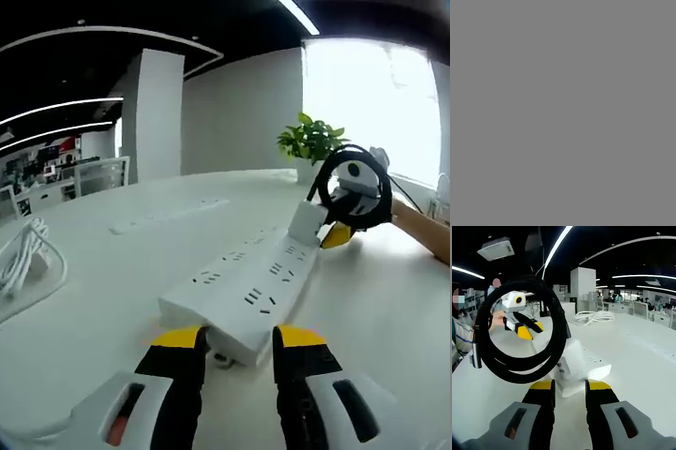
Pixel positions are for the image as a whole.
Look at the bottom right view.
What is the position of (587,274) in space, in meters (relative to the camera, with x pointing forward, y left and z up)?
(4.028, -1.078, 3.129)

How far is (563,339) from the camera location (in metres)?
0.10

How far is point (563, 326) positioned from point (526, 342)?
0.762 feet

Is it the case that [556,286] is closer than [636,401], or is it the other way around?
[636,401]

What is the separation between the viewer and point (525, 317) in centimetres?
30.1

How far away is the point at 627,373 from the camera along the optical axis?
0.504ft

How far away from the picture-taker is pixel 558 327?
9.6 centimetres

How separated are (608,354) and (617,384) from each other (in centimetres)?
9.7

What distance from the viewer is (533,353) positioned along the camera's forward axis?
9.31 inches

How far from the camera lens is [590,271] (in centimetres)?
397.7

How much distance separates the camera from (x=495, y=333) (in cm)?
39.2

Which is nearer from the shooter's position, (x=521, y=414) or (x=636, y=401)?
(x=521, y=414)

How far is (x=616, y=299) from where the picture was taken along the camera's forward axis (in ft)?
11.61

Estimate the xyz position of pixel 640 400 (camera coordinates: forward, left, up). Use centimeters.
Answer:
(9.2, -11.3, -9.5)

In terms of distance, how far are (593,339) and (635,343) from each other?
0.482 feet

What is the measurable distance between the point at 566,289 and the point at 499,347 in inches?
226.72

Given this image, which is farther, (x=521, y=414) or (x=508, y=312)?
(x=508, y=312)
